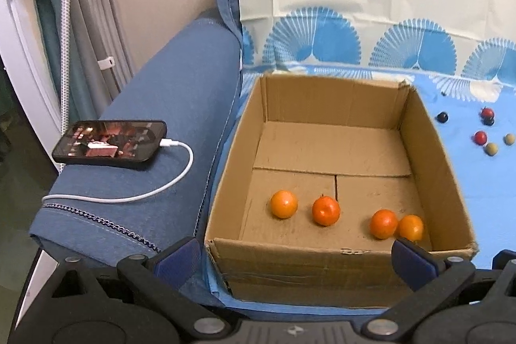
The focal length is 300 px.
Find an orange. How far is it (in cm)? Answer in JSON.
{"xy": [383, 222], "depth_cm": 37.0}
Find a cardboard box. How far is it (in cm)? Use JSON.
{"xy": [361, 142], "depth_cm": 53.4}
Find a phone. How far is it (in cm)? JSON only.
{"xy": [128, 144], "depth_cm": 31.1}
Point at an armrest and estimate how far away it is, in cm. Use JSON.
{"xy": [190, 85], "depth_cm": 46.6}
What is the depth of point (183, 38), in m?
0.61
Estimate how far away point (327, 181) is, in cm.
47.0
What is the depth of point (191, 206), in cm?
36.0
